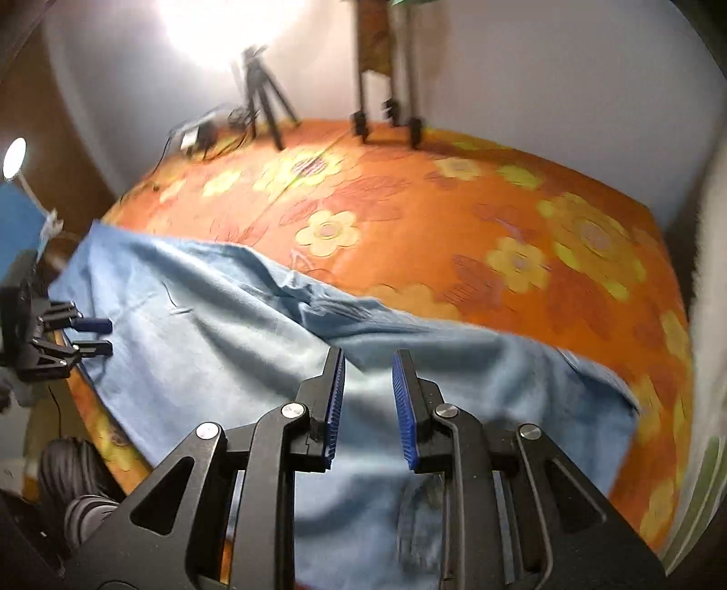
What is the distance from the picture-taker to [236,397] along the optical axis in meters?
0.195

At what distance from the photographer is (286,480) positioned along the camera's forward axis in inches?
2.03

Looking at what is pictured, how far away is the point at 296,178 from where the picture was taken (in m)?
0.369

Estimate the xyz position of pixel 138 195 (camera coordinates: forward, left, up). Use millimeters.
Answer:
(480, 550, 224)

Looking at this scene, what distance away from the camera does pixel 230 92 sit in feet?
1.593

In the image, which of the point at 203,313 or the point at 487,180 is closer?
the point at 203,313

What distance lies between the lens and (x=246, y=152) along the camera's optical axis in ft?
1.522

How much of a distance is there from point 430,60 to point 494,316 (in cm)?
40.0

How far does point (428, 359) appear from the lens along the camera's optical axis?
181mm

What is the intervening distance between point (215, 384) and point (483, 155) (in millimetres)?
461

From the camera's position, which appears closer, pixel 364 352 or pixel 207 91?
pixel 364 352

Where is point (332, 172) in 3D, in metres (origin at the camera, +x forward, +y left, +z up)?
(0.367, 0.045, 0.163)

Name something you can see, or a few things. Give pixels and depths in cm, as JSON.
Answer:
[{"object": "pants", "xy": [227, 354], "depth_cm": 21.7}]

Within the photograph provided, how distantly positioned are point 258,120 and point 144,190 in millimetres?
329

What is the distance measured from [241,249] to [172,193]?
32.3 centimetres

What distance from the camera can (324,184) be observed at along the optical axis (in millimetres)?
350

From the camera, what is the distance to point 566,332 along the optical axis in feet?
0.659
